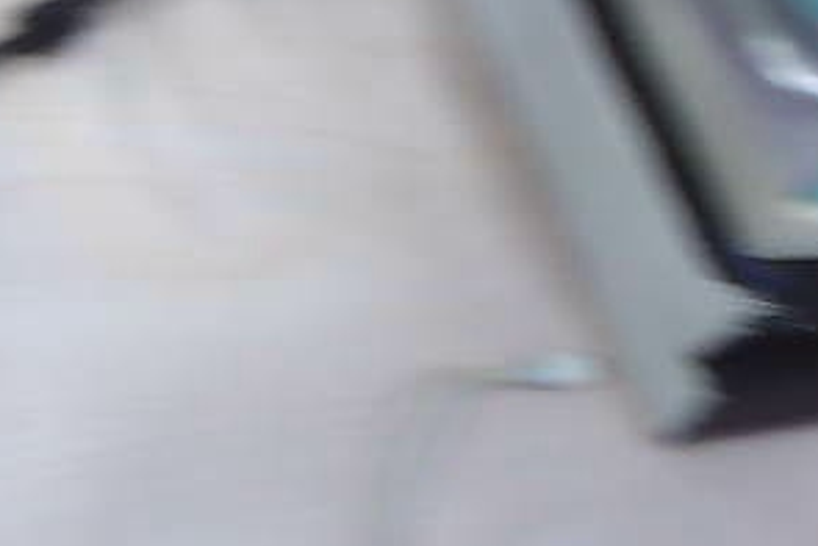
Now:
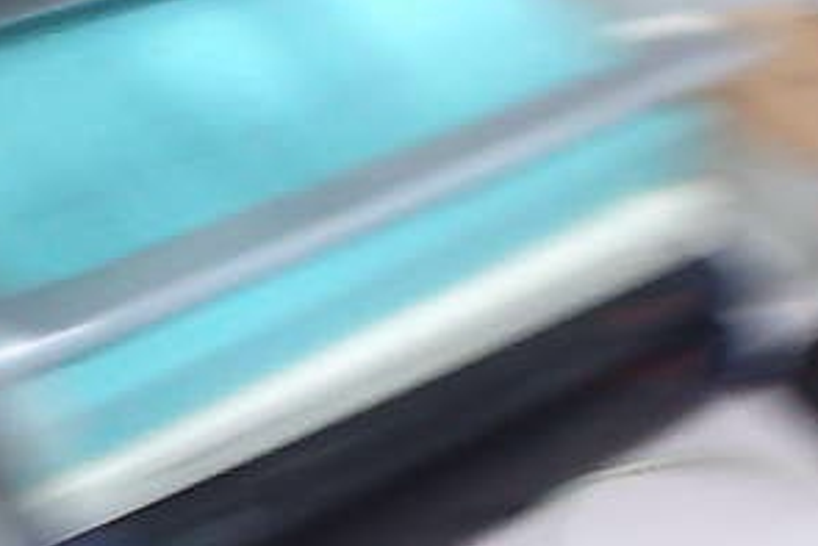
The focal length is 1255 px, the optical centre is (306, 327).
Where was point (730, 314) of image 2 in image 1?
out of view
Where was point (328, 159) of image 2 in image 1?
out of view
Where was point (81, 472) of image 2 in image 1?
out of view
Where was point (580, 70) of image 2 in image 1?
out of view
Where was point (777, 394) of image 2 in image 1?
out of view
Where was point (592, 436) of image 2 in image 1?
out of view
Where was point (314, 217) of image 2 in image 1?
out of view
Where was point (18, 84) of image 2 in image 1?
out of view
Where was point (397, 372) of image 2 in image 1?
out of view
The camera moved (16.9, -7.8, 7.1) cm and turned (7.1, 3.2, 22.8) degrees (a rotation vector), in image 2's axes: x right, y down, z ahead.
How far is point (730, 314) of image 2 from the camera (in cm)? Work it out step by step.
Same point in image 1: out of view, so can't triangulate
Depth ≈ 44.4 cm
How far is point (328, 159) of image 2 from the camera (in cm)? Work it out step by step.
Same point in image 1: out of view, so can't triangulate
Depth ≈ 36.4 cm
